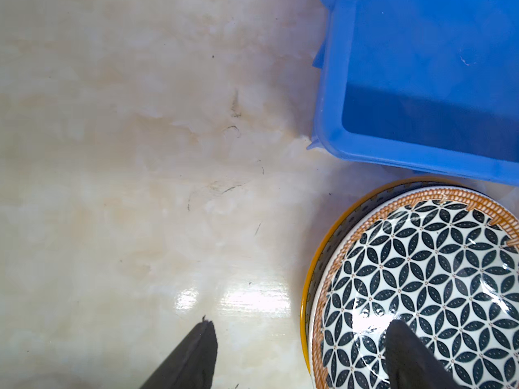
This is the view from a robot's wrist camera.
### how far should the hand go to the side and up or down to be in front of the bin at (474, 55)
Give it in cm. Return JSON. Count right and up as positive.
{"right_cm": 17.1, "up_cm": 7.3}

### Along the approach direction, how far is the yellow-rimmed plate at (324, 259) past the fingertips, in cm? Return JSON.
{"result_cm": 9.8}

### What's the sideways correction so the jaws line up with the yellow-rimmed plate at (324, 259), in cm? Return JSON. Positive means right.
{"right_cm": 2.3}

### Teleop check — nudging the hand 43 centimetres forward, would it still be short of the bin at (474, 55)? Return JSON.
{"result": false}

